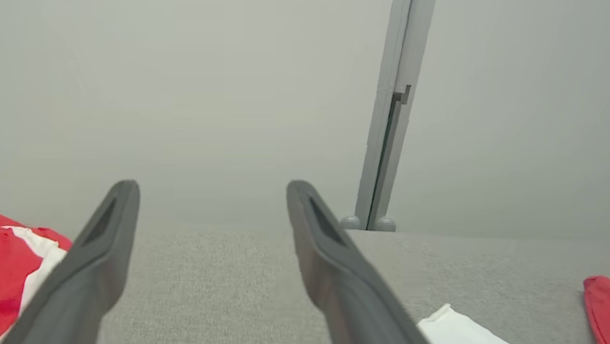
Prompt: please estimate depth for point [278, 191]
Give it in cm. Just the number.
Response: 75.8

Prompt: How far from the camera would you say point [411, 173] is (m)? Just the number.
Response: 0.790

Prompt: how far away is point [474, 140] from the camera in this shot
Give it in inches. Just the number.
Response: 30.7

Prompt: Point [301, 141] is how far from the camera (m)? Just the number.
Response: 0.729

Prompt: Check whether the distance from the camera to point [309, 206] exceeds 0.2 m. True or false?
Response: false

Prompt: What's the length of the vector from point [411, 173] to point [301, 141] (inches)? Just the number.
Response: 8.7

